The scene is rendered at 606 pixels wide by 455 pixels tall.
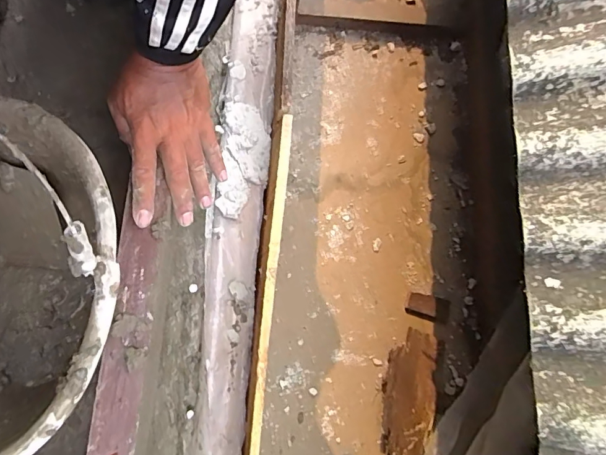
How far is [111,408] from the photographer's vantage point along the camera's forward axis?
0.398 metres

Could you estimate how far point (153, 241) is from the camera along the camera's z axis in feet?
1.385

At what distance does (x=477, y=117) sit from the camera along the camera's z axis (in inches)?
37.76

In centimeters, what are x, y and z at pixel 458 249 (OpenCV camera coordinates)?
(30.2, 3.8, 91.4)

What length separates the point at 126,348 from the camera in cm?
39.7

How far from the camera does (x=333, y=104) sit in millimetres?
920

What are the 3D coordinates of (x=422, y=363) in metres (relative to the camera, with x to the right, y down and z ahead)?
(0.210, 0.245, 0.846)

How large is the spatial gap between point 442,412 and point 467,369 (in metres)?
0.094

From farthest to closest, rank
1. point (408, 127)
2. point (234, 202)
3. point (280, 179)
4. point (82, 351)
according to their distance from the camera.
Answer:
point (408, 127) > point (234, 202) > point (280, 179) > point (82, 351)

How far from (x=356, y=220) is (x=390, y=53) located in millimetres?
389

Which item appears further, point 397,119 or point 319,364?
point 397,119

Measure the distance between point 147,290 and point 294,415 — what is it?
507 millimetres

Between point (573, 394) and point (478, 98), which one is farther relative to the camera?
point (478, 98)

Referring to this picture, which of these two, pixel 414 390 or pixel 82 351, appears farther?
pixel 414 390

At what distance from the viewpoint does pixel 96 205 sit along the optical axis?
12.90 inches

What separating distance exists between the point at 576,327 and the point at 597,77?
0.209 metres

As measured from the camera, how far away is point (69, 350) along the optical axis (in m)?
0.447

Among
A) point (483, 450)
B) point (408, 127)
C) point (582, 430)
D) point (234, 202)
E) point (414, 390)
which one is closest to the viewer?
point (582, 430)

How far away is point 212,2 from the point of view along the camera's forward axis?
33.9cm

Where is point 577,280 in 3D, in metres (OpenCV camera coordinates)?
(0.221, 0.041, 0.394)

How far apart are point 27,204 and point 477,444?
765mm

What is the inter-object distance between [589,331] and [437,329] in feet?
1.742

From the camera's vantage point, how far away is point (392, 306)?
877mm
